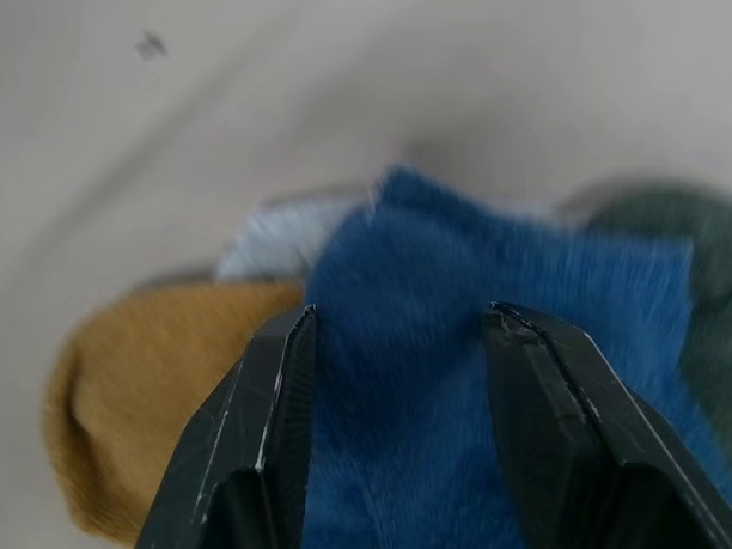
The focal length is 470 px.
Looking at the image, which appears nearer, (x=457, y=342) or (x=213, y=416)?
(x=213, y=416)

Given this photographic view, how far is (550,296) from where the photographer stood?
102 millimetres

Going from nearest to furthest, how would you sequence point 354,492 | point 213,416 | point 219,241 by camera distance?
1. point 213,416
2. point 354,492
3. point 219,241

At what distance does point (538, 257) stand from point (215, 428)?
75mm

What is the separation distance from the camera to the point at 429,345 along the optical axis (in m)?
0.098

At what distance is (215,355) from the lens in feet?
0.367

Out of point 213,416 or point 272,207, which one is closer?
point 213,416

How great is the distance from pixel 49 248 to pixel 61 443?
0.193ft

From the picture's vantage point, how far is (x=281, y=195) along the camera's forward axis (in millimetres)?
140

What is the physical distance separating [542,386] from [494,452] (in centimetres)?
3.4

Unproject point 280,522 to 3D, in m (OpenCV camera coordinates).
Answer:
(-0.011, 0.033, 0.062)

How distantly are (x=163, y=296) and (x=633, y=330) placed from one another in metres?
0.112

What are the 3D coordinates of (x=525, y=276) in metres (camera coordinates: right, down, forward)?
(0.035, 0.000, 0.103)

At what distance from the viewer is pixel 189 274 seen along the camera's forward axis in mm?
136

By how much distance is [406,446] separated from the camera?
0.315 feet

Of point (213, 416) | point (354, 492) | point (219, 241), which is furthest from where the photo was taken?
point (219, 241)

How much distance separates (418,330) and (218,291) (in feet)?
0.169

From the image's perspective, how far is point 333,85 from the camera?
0.484 feet

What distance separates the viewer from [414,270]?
100mm

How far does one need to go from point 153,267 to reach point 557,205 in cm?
12.1

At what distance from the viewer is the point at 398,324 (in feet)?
0.319

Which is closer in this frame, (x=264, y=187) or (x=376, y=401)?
(x=376, y=401)

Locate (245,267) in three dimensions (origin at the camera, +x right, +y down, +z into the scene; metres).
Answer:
(-0.033, -0.002, 0.127)
